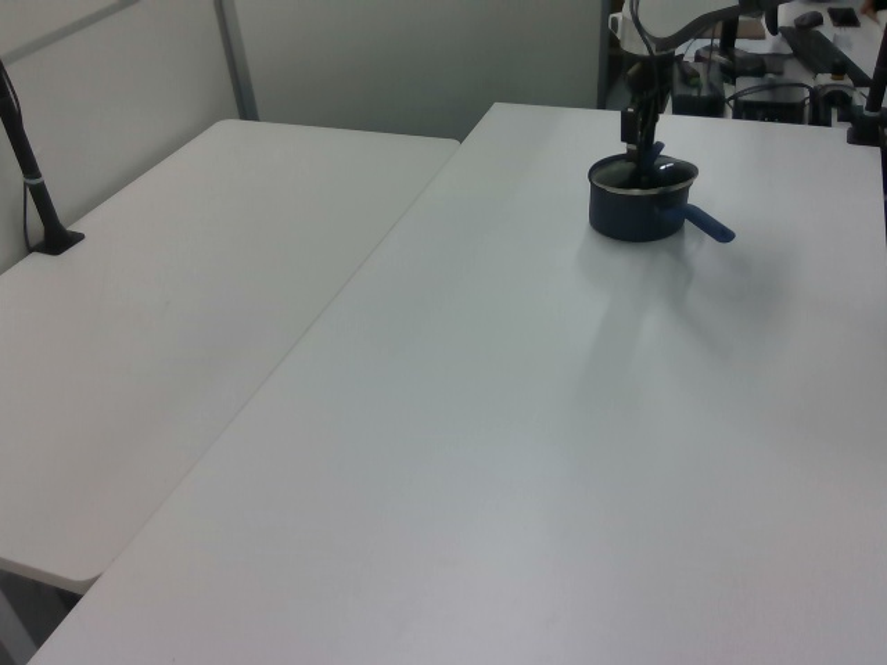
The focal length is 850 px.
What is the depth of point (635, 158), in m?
1.340
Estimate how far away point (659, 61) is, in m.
1.247
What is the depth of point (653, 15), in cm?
108.3
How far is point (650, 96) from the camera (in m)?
1.302
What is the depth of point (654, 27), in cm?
109.0
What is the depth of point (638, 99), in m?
1.284
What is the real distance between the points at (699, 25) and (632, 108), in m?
0.222
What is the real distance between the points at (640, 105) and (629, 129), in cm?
3.8
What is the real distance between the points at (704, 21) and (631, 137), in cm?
26.8
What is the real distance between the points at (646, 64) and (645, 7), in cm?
16.5
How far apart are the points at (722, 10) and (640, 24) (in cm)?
11.0
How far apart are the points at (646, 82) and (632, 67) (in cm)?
3.1
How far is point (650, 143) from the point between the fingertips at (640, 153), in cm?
3.1
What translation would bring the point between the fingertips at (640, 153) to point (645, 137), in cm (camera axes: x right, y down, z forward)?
1.0, -2.8, 1.4
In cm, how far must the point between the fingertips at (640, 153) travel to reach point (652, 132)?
3.9
